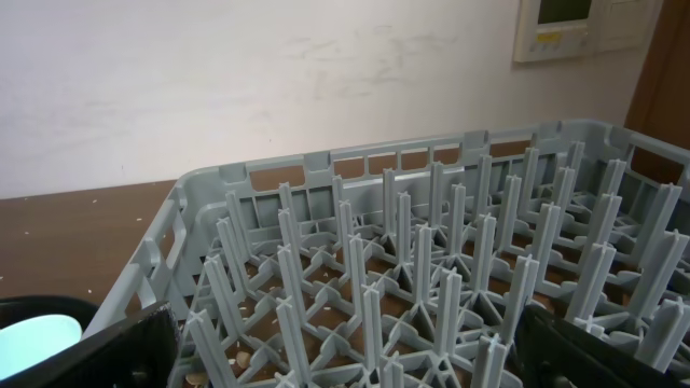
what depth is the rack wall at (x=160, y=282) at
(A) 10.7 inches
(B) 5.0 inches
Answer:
(A)
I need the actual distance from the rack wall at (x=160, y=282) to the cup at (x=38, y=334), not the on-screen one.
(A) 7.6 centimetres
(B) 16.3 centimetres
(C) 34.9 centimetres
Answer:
(A)
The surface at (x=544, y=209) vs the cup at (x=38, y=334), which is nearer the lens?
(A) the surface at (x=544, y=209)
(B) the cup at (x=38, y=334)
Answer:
(B)
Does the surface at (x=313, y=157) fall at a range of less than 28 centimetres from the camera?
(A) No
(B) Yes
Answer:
(A)
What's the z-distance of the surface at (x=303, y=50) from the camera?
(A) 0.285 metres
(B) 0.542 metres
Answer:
(B)
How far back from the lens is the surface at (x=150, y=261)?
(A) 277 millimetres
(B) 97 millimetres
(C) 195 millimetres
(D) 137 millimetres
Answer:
(A)
